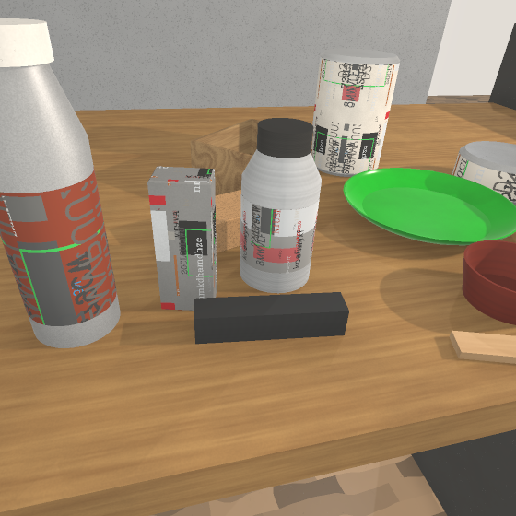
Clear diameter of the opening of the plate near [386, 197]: 5 inches
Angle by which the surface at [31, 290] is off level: 90°
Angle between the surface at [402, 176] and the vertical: 53°
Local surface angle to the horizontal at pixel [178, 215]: 90°
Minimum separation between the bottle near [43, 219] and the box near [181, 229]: 1 inch
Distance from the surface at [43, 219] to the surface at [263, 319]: 4 inches
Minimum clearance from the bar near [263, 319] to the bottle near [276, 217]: 1 inch
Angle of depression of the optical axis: 33°
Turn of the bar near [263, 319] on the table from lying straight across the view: 7°
